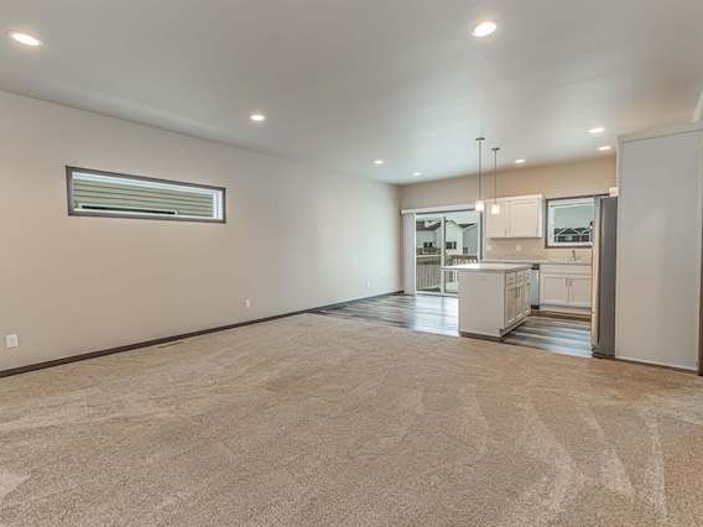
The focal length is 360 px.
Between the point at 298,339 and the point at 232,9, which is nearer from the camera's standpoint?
the point at 232,9

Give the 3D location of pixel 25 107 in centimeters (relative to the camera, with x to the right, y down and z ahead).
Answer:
(-335, -161, 357)

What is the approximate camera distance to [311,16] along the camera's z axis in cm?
242

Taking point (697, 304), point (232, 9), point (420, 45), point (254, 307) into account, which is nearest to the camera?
point (232, 9)

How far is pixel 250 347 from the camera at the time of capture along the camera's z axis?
450 cm

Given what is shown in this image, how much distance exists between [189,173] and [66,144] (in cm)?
144

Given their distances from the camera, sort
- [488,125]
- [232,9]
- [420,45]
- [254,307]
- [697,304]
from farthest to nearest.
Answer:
[254,307], [488,125], [697,304], [420,45], [232,9]

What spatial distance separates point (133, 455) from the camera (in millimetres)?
2137

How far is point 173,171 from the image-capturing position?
15.8 feet

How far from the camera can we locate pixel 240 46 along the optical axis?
2765 millimetres

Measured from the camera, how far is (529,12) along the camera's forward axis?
2.45 metres

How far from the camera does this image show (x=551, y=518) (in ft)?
5.44

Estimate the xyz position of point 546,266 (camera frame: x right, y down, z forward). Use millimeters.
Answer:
(3549, 56, 6739)

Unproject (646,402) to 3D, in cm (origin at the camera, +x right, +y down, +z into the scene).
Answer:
(230, 109, 292)

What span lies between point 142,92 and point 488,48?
3222mm

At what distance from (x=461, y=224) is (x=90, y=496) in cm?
866

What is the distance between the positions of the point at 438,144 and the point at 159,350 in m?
4.82

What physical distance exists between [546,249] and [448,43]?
18.3ft

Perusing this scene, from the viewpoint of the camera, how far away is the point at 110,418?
261 centimetres

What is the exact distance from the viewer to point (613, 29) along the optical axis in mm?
2676

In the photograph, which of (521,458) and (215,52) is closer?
(521,458)

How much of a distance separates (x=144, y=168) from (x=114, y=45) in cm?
206

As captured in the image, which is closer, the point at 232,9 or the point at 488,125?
the point at 232,9
